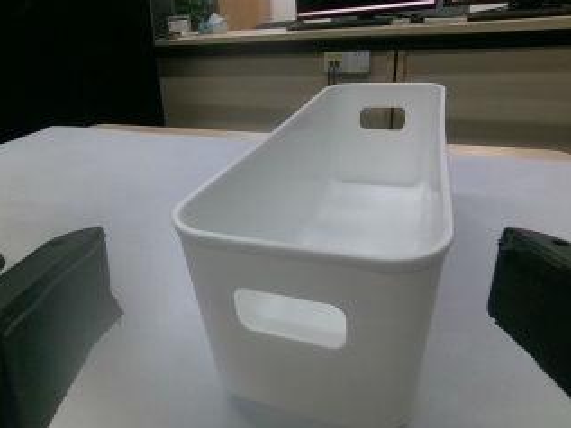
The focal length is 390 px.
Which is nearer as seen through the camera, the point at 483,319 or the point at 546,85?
the point at 483,319

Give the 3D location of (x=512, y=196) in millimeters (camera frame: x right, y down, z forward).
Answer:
(197, -15, 352)

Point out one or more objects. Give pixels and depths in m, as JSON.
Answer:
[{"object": "bin", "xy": [314, 250], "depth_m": 0.119}]

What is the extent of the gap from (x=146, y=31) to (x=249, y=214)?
137.4 cm

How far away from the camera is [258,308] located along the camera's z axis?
24.1 centimetres

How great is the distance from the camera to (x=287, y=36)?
1228 millimetres

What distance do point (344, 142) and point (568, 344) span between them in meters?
0.318

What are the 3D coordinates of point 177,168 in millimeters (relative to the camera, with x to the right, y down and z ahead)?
(-129, -55, 459)

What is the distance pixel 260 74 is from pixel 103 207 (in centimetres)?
137.1

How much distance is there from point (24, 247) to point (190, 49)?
3.816 feet

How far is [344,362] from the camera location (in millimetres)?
142

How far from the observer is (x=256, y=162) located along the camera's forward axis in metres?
0.211

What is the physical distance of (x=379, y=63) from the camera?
145.8cm

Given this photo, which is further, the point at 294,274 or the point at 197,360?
the point at 197,360

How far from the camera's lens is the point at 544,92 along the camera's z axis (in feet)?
4.434

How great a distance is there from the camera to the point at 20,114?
1.442 meters

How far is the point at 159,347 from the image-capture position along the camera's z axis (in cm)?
21.5

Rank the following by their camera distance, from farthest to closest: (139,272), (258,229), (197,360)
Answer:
(139,272) → (258,229) → (197,360)
